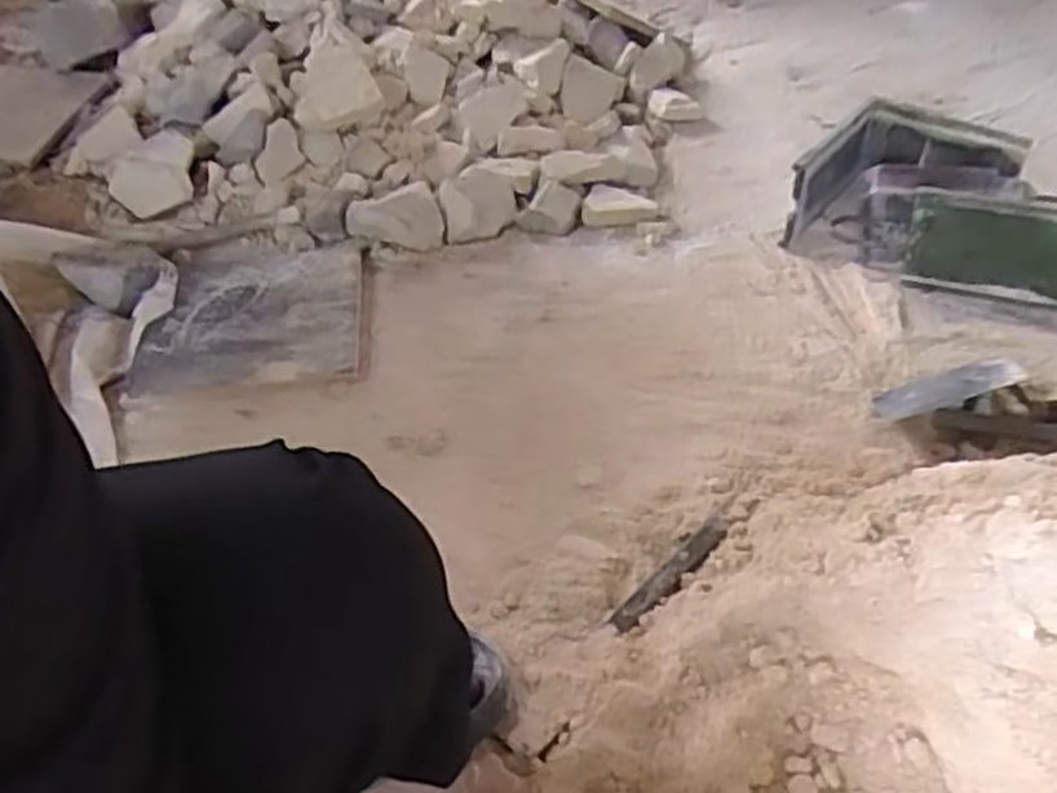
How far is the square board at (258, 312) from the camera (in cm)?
110.1
